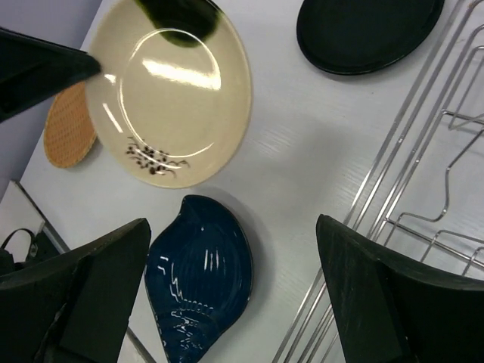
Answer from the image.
Suppose a sheet of paper hides the photo's left half. Would most of the cream plate at x=169, y=98 be hidden?
Answer:
yes
Someone sharing the camera's viewpoint is told to glance toward the dish rack at x=402, y=208. With 12 o'clock straight ahead, should they glance nearer 9 o'clock or 3 o'clock?
Answer:
3 o'clock
Say the dish rack at x=402, y=208 is blown leftward. Does it drift toward the edge or the middle of the image?
Answer:
the middle
